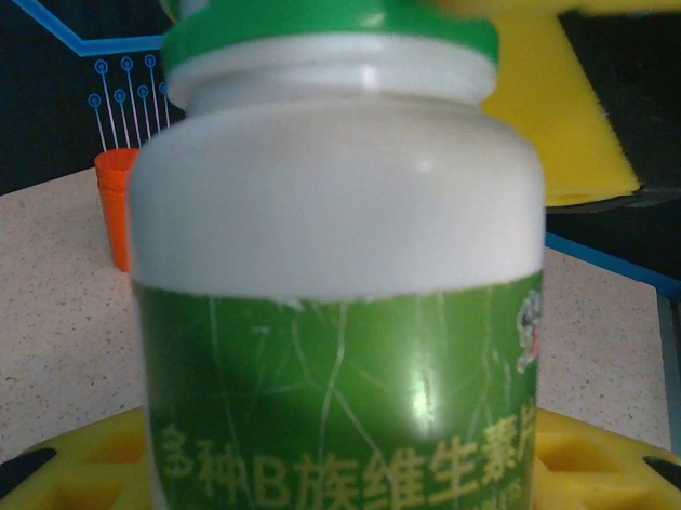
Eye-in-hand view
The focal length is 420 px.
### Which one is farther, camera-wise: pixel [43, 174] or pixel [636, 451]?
pixel [43, 174]

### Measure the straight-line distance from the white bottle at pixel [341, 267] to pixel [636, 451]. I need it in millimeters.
53 mm

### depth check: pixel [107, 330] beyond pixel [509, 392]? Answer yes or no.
yes

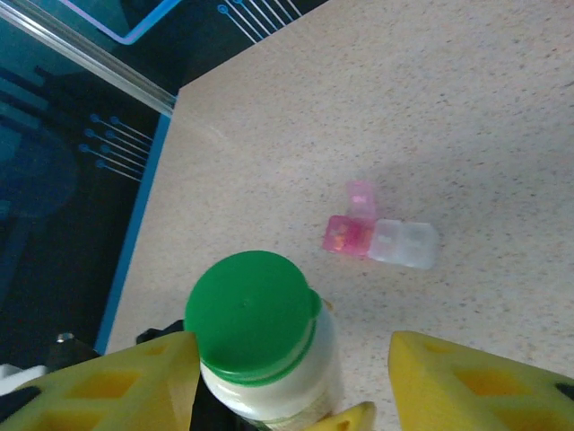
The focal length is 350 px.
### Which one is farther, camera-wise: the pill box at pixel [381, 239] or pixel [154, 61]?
pixel [154, 61]

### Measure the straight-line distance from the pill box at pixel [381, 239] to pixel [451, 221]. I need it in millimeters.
65 mm

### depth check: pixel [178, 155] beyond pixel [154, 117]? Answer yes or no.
no

